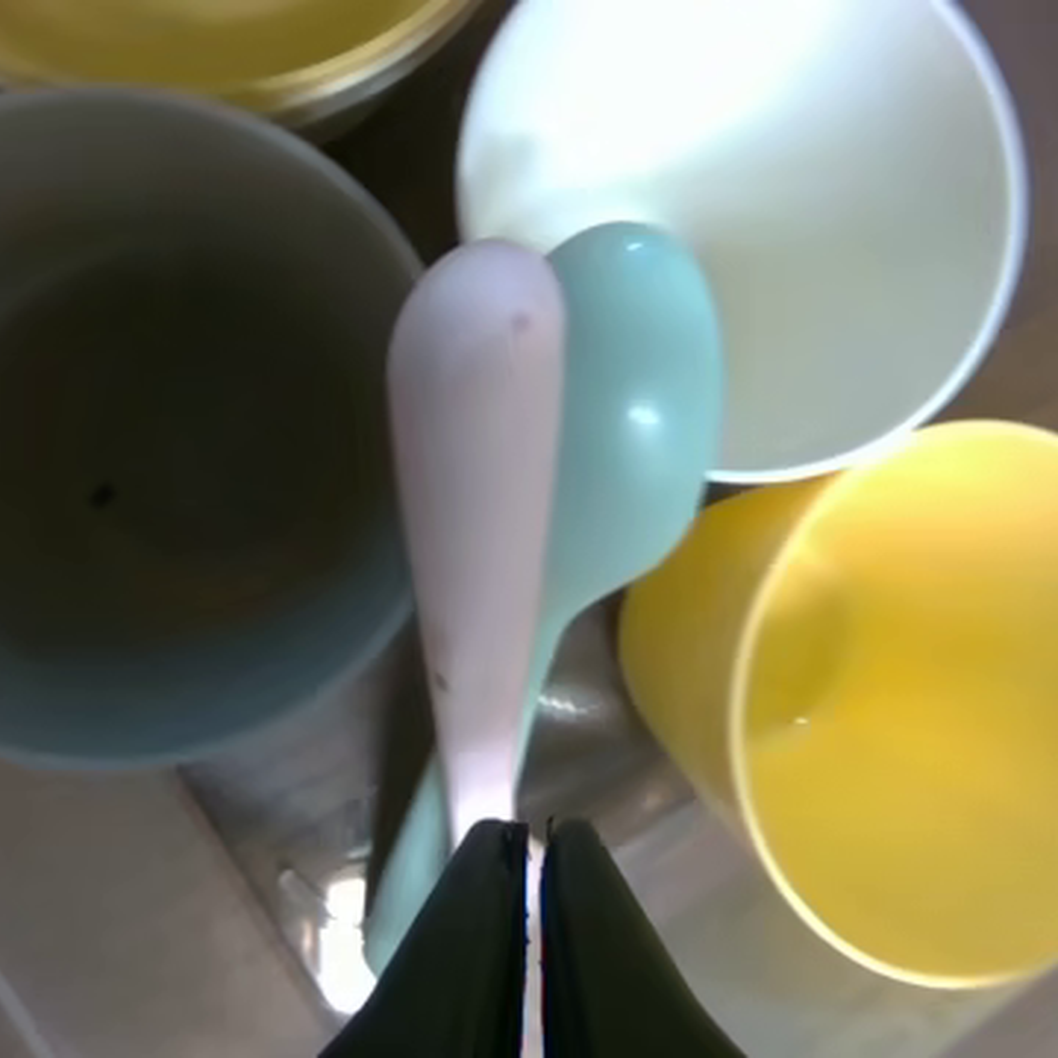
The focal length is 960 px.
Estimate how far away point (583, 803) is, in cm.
20.7
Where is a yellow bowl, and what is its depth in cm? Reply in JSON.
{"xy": [921, 656], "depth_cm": 18.1}
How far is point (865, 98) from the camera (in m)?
0.135
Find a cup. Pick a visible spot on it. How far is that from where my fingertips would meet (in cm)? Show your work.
Where the fingertips would meet: at (503, 869), depth ≈ 9.5 cm
Cup: at (66, 407), depth ≈ 17.6 cm
Forward = object depth − fingertip depth = 17.6 − 9.5 = 8.1 cm
Right of the fingertips ≈ -8.2 cm
Down from the fingertips ≈ -5.7 cm
Distance = √(forward² + right² + down²) = √(8.1² + (-8.2)² + (-5.7)²) = 12.9 cm
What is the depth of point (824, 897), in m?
0.134
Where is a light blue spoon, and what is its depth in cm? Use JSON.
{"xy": [639, 430], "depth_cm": 11.3}
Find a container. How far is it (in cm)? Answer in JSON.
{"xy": [24, 912], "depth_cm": 18.6}
